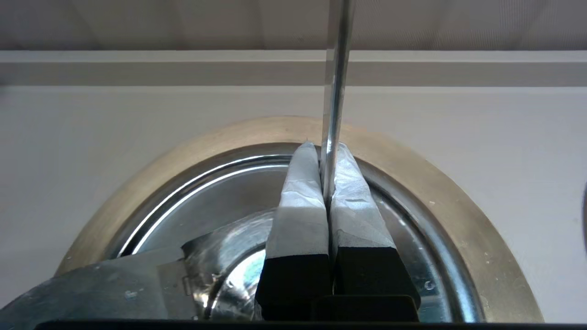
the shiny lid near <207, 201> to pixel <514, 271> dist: 8 inches.
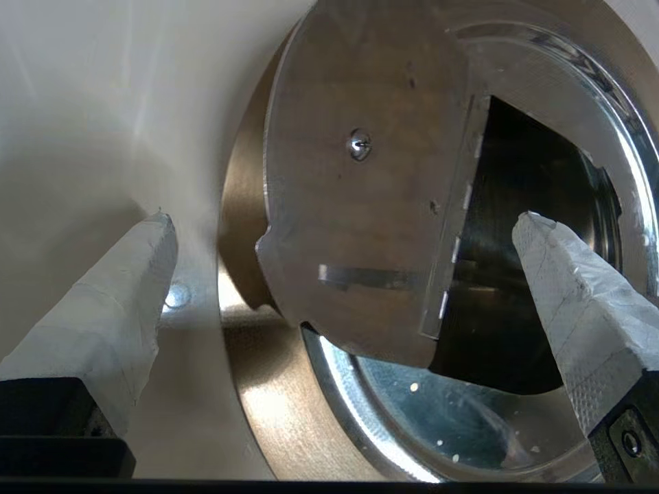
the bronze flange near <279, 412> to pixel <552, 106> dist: 8 inches.
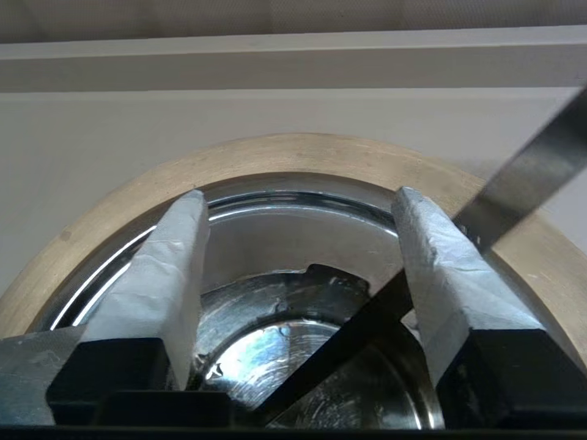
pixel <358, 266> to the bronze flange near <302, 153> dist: 3 inches.
